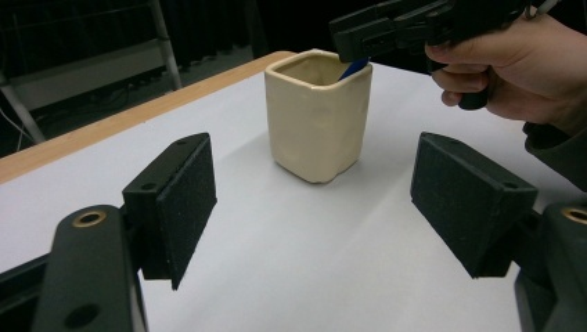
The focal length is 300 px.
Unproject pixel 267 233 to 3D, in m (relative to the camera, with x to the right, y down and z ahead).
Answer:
(-0.023, 0.059, 0.265)

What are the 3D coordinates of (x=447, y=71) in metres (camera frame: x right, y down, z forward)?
(0.134, -0.082, 0.259)

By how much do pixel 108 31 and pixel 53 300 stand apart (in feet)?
6.991

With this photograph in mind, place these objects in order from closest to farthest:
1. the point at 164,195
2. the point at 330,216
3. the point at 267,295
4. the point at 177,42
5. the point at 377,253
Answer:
the point at 164,195 < the point at 267,295 < the point at 377,253 < the point at 330,216 < the point at 177,42

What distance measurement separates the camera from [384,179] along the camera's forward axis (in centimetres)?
31.6

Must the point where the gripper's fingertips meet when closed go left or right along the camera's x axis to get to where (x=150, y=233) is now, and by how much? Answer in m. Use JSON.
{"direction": "left", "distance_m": 0.040}

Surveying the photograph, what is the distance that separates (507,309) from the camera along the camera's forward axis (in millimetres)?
205

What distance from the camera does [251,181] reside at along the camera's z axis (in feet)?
1.050

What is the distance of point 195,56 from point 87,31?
0.751 m

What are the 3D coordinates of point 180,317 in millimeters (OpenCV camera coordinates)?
(-79, 105, 208)

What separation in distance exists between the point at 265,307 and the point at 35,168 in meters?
0.357

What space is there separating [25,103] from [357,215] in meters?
1.678

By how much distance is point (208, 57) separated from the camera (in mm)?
2372

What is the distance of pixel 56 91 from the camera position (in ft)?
4.629

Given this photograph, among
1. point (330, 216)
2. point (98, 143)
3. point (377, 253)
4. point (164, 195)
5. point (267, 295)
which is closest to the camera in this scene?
point (164, 195)

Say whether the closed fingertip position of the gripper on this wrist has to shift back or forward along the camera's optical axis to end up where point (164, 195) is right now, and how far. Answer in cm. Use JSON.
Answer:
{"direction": "back", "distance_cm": 3.5}

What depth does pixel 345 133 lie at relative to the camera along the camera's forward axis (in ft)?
0.930

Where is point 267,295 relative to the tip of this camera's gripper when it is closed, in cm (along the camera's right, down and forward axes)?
(-2.4, 9.9, 11.2)

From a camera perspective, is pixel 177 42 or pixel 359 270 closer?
pixel 359 270

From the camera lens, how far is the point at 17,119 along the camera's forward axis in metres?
1.375

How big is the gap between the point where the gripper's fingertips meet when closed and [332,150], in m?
0.178

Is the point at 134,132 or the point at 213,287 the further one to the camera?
the point at 134,132

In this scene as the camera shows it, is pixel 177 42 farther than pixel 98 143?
Yes

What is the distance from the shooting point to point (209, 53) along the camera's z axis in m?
2.371

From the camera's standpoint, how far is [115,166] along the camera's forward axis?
0.347 m

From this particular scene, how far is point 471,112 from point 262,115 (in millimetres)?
298

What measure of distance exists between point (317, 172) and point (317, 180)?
0.011 meters
